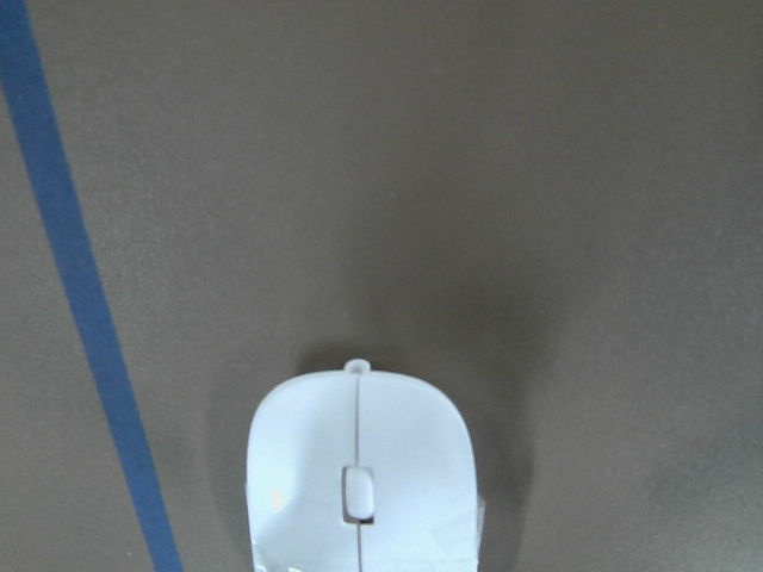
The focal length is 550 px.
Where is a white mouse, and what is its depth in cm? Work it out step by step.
Position in the image: (361, 476)
Edge pixels: (247, 465), (473, 465)
Size in the image = 473 - 247 = 226 px
Physical size ~ 5.5 cm
Depth = focal length * physical size / size in the image = 550 * 5.5 / 226 = 13.4 cm
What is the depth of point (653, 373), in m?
0.140
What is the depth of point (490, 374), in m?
0.144
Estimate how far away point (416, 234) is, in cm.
12.7
